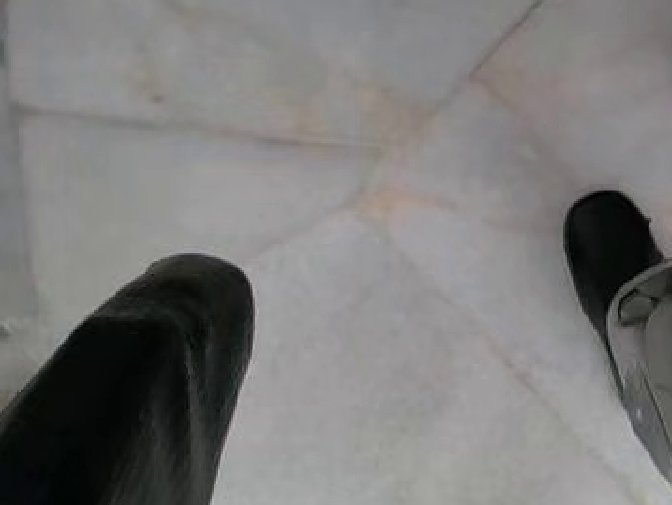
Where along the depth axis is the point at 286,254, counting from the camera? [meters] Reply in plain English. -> From the lens, the point at 286,254 is about 0.680 meters away.
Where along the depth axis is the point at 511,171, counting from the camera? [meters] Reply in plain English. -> From the lens, the point at 511,171 is about 0.625 meters away.
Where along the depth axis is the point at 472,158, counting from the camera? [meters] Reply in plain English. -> From the lens, the point at 472,158 is about 0.633 meters away.
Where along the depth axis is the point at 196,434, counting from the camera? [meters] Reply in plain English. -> From the lens, the point at 196,434 is about 0.084 meters away.
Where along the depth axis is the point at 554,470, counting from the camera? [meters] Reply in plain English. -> From the lens, the point at 554,470 is about 0.628 meters away.
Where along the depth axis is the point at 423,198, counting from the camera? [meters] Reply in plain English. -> From the lens, the point at 423,198 is about 0.645 meters away.
